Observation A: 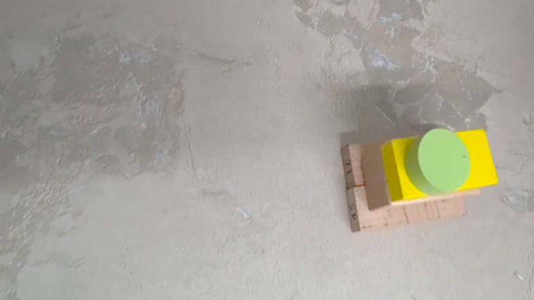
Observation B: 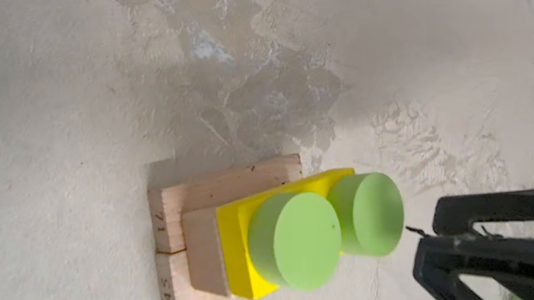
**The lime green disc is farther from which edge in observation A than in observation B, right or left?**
Left.

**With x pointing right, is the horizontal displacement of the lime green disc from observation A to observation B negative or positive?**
Negative.

